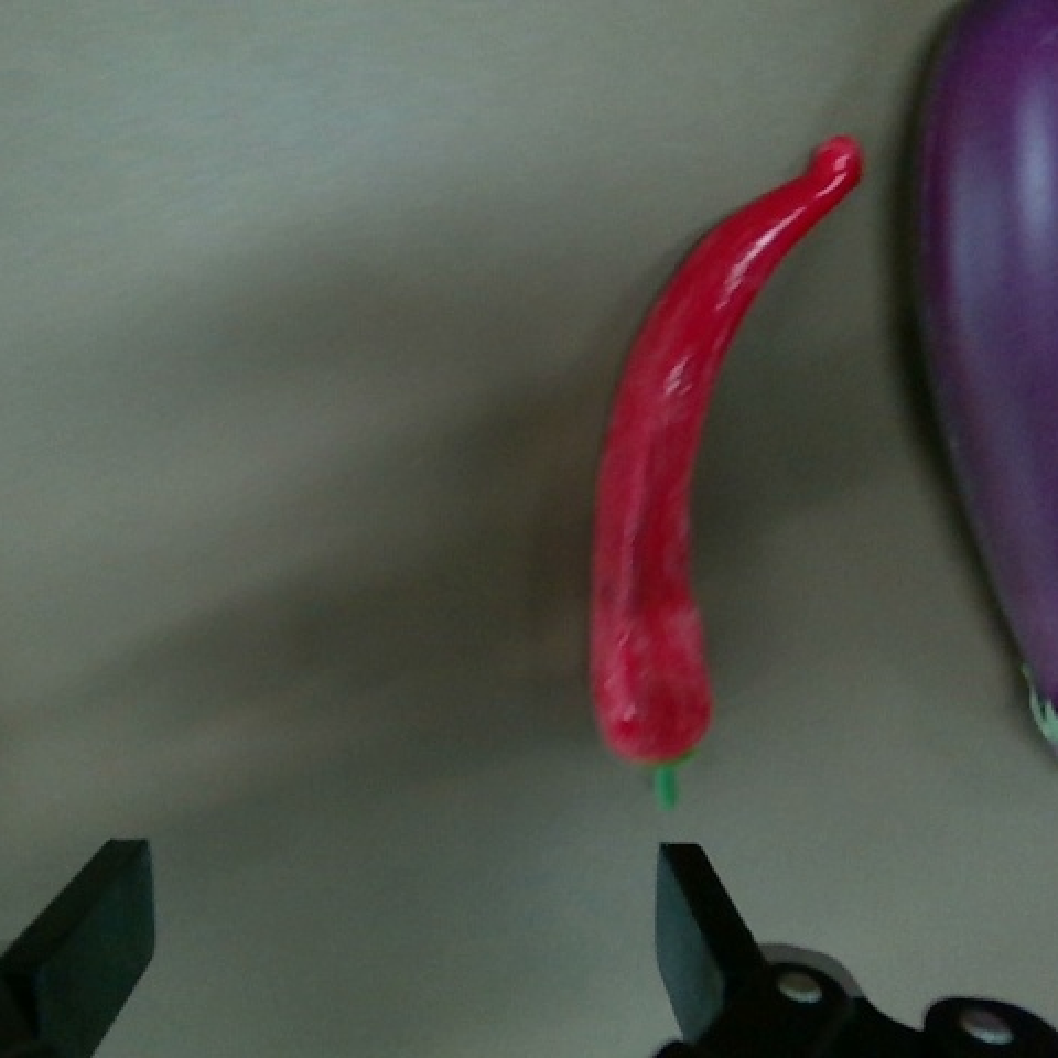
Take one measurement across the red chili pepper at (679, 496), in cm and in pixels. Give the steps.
Actual span ≈ 14.6 cm
Edges: (610, 747), (763, 197)
Apparent span = √((763 − 610)² + (747 − 197)²) = 571 px
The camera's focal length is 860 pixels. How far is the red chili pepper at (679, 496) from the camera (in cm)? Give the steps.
Depth = focal length × actual span / apparent span = 860 × 14.6 / 571 = 22.0 cm
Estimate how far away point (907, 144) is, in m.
0.199
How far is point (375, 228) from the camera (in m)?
0.194
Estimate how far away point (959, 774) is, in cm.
27.6
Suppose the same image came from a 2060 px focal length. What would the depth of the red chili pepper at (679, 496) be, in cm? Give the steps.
Depth = focal length × actual span / apparent span = 2060 × 14.6 / 571 = 52.7 cm
